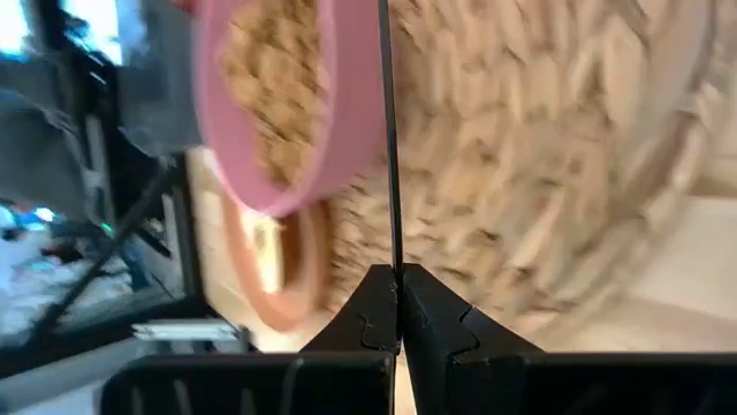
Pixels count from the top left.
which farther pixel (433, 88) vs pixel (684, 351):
pixel (433, 88)
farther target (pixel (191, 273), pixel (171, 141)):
pixel (191, 273)
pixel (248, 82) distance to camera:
21.7 cm
